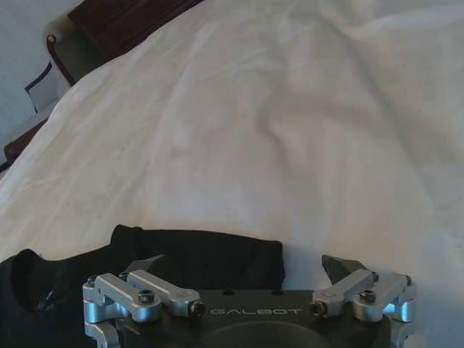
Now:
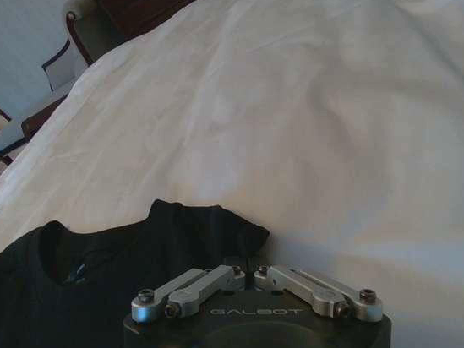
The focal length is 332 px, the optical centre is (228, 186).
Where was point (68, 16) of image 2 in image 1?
[49, 39]
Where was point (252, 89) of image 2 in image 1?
[210, 113]
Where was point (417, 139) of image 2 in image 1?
[344, 161]
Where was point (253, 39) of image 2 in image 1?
[214, 64]
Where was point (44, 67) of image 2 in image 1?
[27, 89]
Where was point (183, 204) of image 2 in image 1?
[143, 228]
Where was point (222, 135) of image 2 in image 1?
[182, 160]
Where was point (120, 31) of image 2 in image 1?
[101, 51]
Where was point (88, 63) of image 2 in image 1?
[70, 84]
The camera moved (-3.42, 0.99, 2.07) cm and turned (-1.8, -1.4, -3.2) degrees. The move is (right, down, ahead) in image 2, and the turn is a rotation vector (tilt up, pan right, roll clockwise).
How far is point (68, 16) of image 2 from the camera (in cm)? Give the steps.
Same point in image 1: (49, 39)
Lens distortion: small
Corrected for the turn = (49, 39) rotated by (1.8, 1.4, 3.2) degrees = (66, 19)
Shift in y = 19 - 16 = 3 px, too small to triangulate
Estimated depth: about 234.3 cm
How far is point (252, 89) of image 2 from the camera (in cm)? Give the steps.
Same point in image 1: (210, 113)
Lens distortion: small
Corrected for the turn = (210, 113) rotated by (1.8, 1.4, 3.2) degrees = (222, 101)
Shift in x = 222 - 252 = -30 px
Pixels from centre = 222 - 228 = -6 px
Depth = (focal length * move right - pixels from centre * move ahead) / shift = (332 * (-3.42) - (-6) * 2.07) / (-30) = (-1135.44 - (-12.42)) / (-30) = -1123.02 / (-30) = 37.4 cm
